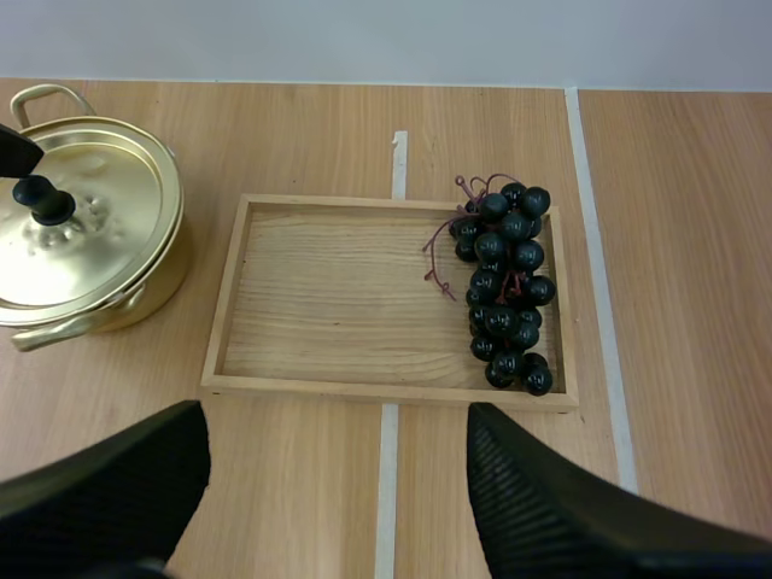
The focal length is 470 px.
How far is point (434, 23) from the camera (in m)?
0.397
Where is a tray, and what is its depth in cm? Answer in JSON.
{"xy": [327, 303], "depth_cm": 36.4}
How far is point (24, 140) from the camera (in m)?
0.278
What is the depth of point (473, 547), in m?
0.305
